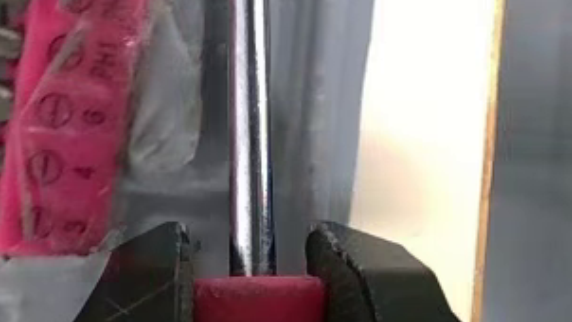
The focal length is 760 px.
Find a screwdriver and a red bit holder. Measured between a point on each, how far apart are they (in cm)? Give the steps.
Screwdriver: pixel (241, 21), depth: about 10.2 cm
Red bit holder: pixel (71, 69), depth: about 10.2 cm
Offset across the image: about 2.4 cm
Depth offset = 10.2 - 10.2 = 0.0 cm
Distance = sqrt(offset across the image^2 + depth offset^2) = sqrt(2.4^2 + 0.0^2) = 2.4 cm
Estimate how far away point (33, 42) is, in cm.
10.0
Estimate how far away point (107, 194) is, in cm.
10.6
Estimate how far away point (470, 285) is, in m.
0.138
